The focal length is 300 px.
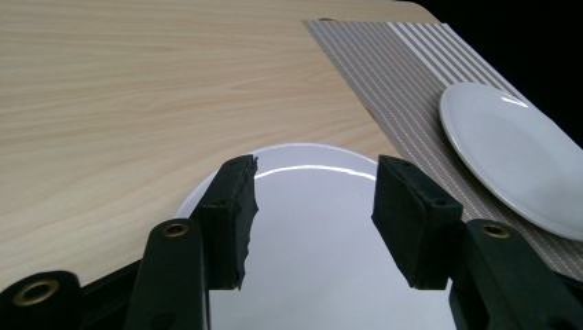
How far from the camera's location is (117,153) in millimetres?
195

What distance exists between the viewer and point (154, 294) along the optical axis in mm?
52

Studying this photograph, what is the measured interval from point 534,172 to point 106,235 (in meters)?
0.41

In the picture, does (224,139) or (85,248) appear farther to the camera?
(224,139)

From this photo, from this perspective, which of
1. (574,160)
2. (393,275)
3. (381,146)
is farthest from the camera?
(574,160)

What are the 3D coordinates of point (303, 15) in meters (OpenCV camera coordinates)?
(0.015, -0.190, 0.377)

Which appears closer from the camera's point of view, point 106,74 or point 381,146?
point 106,74

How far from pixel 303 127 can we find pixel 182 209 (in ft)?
0.44

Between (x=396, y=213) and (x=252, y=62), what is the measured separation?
24.4cm

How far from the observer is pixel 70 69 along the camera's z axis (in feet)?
0.73

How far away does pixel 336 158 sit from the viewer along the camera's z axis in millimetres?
221

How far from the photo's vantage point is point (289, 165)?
20.9 centimetres

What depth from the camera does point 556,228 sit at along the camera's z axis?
0.26 meters

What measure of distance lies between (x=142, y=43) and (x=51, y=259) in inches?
7.49

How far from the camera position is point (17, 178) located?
168 millimetres

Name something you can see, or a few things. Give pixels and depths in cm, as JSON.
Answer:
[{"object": "placemat", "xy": [404, 76], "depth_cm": 36.5}]

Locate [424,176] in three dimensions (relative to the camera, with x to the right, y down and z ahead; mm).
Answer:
(39, 3, 87)

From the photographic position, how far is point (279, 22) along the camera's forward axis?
350 millimetres
